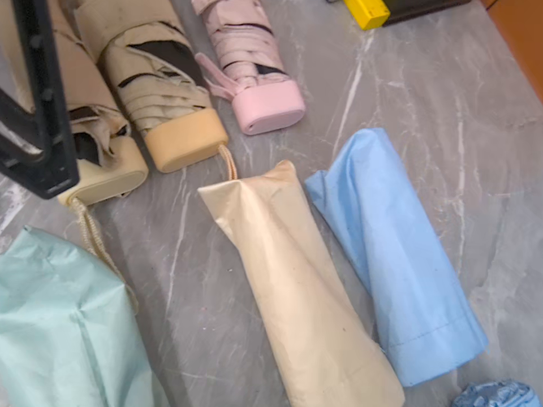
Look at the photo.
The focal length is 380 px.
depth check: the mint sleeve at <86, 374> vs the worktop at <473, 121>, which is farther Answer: worktop
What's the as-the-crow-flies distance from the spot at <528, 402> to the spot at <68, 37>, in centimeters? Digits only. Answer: 36.3
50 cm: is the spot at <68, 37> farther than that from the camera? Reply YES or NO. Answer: NO.
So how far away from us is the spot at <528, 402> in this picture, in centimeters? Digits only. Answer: 25.1
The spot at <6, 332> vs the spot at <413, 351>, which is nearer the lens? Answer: spot at <6, 332>
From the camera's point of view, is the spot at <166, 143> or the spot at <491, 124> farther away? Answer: spot at <491, 124>
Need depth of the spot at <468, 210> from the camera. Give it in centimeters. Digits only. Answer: 37.2
